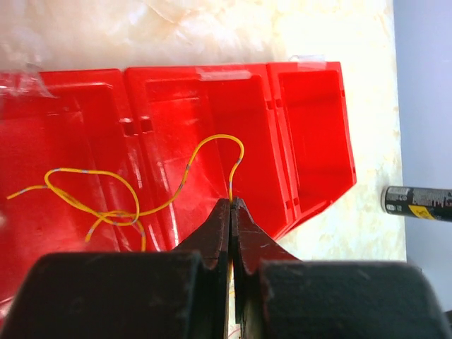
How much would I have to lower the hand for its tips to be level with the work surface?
I'd estimate 12.2 cm.
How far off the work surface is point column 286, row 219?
It's 7.8 cm up.
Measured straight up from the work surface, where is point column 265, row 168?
It's 6.5 cm up.
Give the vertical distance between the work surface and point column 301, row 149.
Its height is 1.9 cm.
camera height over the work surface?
The camera is at 23.9 cm.
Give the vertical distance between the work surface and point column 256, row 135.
Its height is 6.1 cm.
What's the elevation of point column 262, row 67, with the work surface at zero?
Its height is 7.9 cm.
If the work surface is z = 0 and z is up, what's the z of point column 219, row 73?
It's 8.2 cm up.
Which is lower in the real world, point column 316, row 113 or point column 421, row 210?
It's point column 316, row 113.
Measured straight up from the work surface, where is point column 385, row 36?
It's 0.0 cm up.
